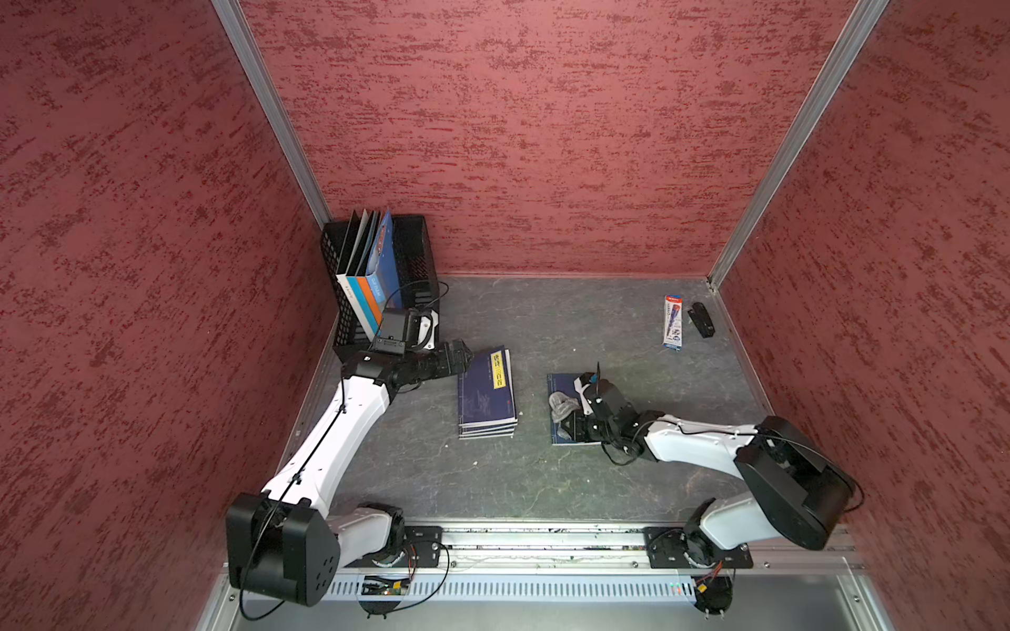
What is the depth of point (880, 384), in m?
0.709
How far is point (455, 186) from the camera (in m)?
1.008
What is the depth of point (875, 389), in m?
0.719
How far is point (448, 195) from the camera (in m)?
1.030
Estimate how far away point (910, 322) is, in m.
0.652
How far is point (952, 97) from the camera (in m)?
0.592
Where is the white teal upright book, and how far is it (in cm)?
(353, 277), 80.2 cm
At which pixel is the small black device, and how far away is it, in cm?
(698, 314), 109.7 cm
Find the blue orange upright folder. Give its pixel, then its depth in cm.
(384, 271), 83.6 cm
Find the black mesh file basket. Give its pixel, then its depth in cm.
(420, 276), 115.8 cm
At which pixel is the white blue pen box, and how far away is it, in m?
(672, 303), 1.156 m
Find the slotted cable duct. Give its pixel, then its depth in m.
(560, 587), 0.718 m
